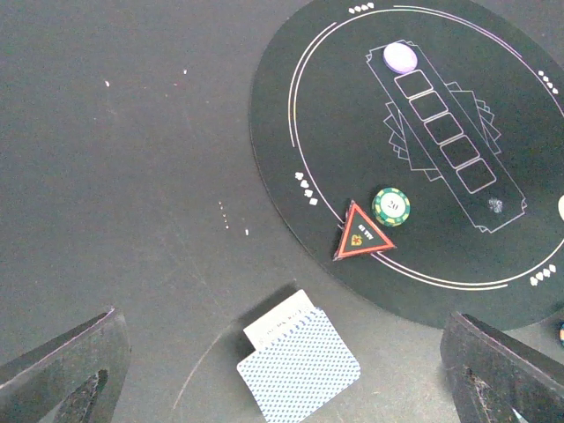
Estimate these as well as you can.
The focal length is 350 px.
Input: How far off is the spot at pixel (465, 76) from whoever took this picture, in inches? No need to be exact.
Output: 18 in
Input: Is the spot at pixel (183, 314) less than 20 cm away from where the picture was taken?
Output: No
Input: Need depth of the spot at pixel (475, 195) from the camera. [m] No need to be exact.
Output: 0.41 m
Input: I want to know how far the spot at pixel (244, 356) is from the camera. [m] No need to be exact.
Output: 0.32 m
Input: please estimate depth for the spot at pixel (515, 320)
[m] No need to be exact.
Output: 0.37 m
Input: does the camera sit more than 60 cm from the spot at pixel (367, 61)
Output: No
